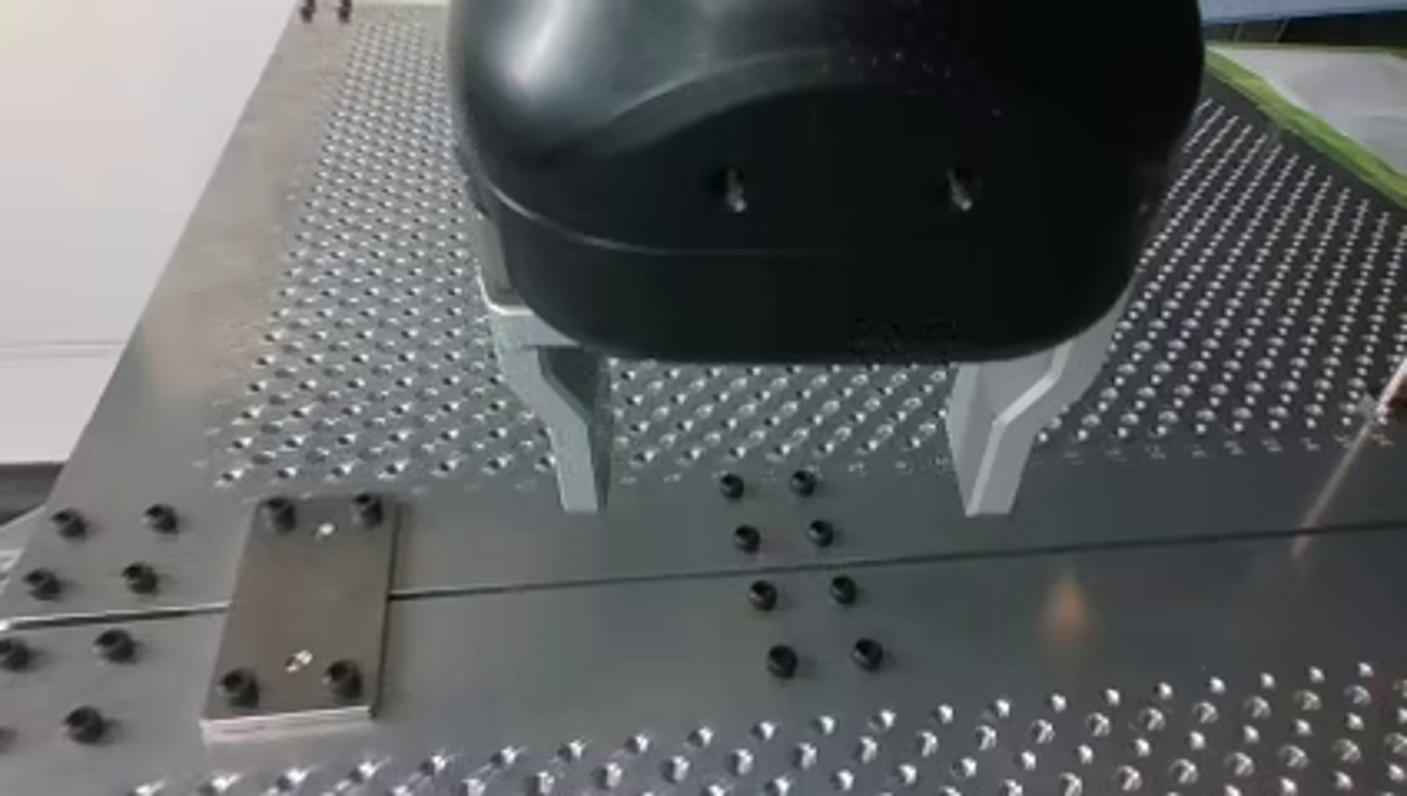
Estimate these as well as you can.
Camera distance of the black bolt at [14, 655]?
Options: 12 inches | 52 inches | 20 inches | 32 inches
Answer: 12 inches
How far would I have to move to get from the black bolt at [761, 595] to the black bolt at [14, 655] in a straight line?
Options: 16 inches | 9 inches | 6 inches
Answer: 9 inches
